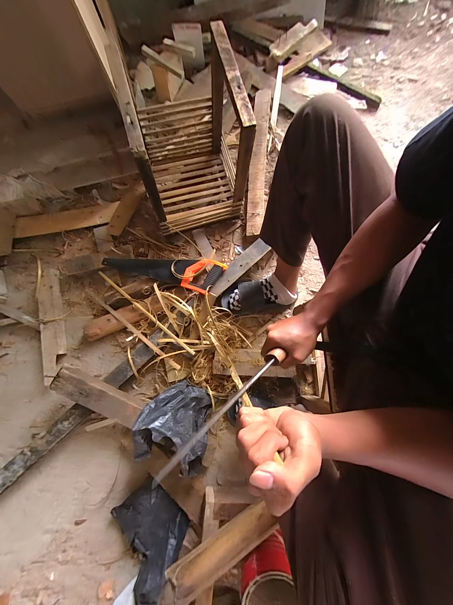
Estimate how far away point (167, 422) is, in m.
0.488
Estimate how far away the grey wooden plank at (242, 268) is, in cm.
69.7
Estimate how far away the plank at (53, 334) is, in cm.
71.2
